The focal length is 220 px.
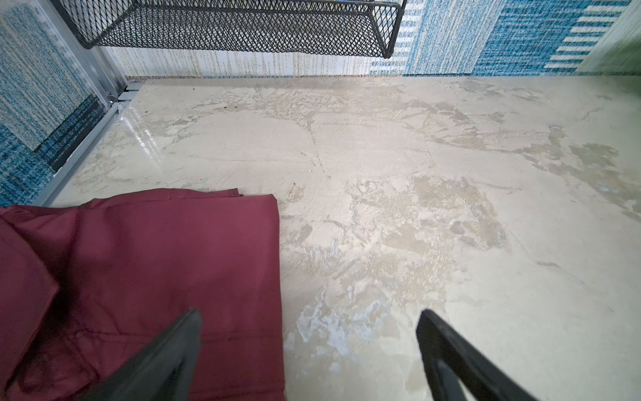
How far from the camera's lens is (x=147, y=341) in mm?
117

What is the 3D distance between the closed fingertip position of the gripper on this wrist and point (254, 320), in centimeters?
5.2

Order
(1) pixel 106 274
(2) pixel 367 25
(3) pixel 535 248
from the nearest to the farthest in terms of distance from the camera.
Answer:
(1) pixel 106 274
(3) pixel 535 248
(2) pixel 367 25

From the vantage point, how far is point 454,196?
228 mm

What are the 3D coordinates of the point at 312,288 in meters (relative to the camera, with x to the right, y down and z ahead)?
(0.003, 0.067, 0.171)

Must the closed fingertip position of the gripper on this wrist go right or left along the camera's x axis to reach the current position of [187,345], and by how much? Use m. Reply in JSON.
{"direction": "left", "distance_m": 0.044}

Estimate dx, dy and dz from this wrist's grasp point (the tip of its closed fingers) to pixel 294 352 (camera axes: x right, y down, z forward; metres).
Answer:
(-0.008, 0.046, 0.053)

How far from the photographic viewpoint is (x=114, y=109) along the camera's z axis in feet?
1.102

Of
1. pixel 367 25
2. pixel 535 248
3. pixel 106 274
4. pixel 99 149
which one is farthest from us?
pixel 367 25

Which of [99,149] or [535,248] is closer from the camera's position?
[535,248]

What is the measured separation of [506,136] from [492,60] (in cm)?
21.2

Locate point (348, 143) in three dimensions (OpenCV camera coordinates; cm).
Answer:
(5.0, -5.8, 27.5)

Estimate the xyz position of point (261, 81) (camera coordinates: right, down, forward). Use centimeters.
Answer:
(-7.4, -16.8, 36.1)

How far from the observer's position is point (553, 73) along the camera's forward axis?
0.432 meters

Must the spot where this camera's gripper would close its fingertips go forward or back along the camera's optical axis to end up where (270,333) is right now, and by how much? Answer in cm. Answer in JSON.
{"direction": "forward", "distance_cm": 3.7}

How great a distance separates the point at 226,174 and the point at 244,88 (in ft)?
0.569

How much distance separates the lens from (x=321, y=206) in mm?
218

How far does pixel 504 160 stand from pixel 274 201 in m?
0.273

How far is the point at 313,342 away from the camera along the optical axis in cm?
15.0

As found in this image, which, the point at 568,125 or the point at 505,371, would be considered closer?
the point at 505,371

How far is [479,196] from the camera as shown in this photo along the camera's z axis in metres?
0.228

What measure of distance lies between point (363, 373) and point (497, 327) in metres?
0.102

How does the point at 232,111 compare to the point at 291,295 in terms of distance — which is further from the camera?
the point at 232,111

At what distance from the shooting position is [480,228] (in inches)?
8.09

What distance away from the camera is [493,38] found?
382 millimetres

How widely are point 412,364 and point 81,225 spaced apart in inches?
9.37

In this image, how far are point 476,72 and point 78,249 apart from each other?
1.944 feet
